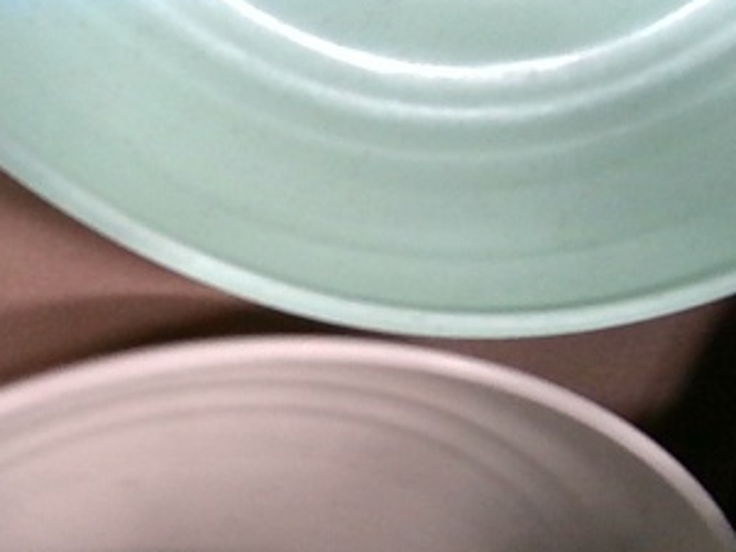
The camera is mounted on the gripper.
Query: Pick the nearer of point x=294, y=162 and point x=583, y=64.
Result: Between point x=294, y=162 and point x=583, y=64, the one closer to the camera is point x=294, y=162.
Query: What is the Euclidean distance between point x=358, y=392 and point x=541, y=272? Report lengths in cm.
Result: The real-world distance between point x=358, y=392 and point x=541, y=272 is approximately 2.9 cm.
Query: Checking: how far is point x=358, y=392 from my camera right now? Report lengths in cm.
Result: The depth of point x=358, y=392 is 13.2 cm.
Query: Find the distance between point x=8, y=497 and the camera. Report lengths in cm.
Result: The photo places point x=8, y=497 at a depth of 12.5 cm.
